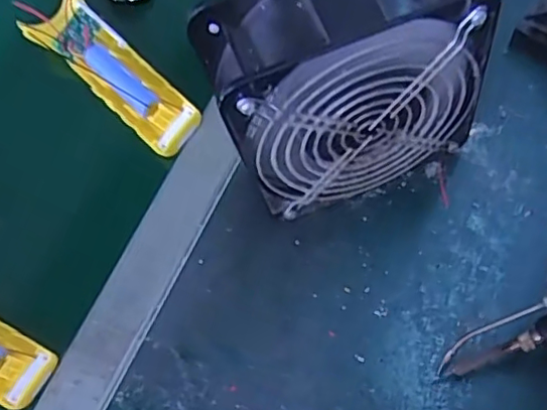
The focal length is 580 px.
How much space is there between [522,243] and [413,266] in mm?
78

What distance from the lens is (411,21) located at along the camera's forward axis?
0.934 feet

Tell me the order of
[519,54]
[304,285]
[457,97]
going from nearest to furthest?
[457,97] → [304,285] → [519,54]

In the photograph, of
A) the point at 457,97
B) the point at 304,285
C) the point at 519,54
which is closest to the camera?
the point at 457,97

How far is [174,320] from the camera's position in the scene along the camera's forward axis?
1.295 ft

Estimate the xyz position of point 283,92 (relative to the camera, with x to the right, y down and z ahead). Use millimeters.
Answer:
(7, -52, 294)

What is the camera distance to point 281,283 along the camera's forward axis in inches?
15.38

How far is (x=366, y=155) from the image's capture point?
366 mm

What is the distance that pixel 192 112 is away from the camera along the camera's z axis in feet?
1.463

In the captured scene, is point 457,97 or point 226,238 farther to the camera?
point 226,238

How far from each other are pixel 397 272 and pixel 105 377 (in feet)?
0.667

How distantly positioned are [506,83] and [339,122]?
182mm

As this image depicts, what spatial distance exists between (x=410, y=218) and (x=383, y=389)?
0.401 ft

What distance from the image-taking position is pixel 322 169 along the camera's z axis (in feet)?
1.200

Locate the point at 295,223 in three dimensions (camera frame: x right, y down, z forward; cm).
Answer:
(1.7, 1.4, 40.5)

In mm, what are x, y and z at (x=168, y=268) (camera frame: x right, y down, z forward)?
(-69, 46, 414)

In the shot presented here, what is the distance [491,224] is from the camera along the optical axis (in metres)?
0.387

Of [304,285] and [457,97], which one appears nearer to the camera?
[457,97]

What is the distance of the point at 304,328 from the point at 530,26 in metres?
0.277

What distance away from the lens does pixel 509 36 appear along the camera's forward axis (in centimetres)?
43.8

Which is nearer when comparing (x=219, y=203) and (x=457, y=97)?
(x=457, y=97)

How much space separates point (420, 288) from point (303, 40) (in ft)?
0.577

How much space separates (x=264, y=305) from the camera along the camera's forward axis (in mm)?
386
